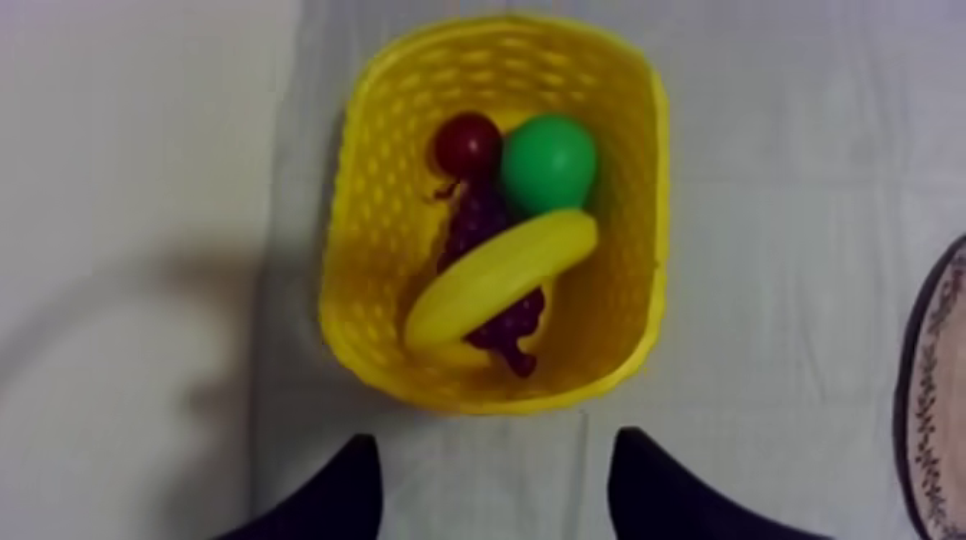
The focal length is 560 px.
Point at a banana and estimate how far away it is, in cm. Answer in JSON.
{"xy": [496, 273], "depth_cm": 31.5}
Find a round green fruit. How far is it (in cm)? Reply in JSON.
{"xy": [549, 163], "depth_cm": 32.9}
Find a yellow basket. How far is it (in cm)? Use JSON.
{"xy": [641, 259], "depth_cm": 29.4}
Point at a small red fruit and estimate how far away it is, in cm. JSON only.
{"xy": [467, 142], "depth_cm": 35.0}
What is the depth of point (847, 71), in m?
0.365
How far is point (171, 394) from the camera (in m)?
0.340
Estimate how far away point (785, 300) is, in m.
0.362
